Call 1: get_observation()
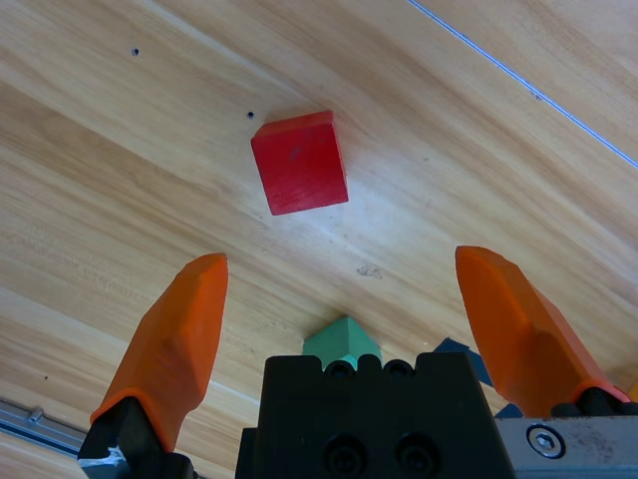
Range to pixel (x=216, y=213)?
24.3cm.
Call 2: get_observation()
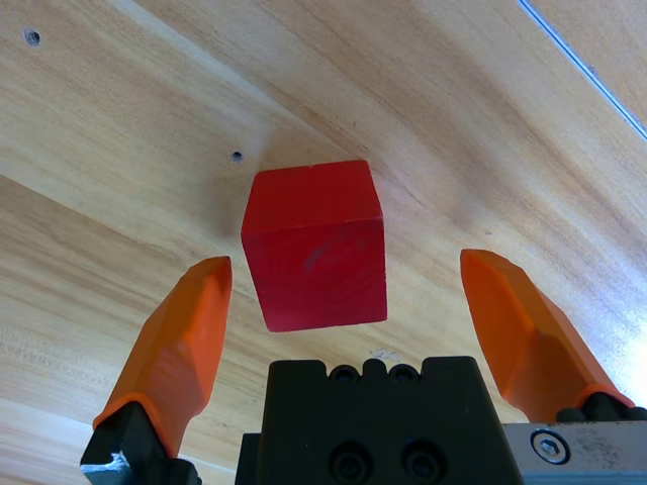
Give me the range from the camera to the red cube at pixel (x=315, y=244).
11.0cm.
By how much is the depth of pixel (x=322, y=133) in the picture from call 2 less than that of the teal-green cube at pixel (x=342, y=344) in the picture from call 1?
11.3cm.
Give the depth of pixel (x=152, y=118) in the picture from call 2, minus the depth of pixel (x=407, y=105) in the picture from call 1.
-8.1cm.
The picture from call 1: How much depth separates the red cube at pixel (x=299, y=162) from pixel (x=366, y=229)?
5.9cm.
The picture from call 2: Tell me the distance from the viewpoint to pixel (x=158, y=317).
10.3cm.
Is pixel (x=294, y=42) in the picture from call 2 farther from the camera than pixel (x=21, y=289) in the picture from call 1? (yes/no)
No.
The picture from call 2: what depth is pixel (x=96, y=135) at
13.4cm.
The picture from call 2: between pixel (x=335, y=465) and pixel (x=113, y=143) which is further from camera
Pixel (x=113, y=143).
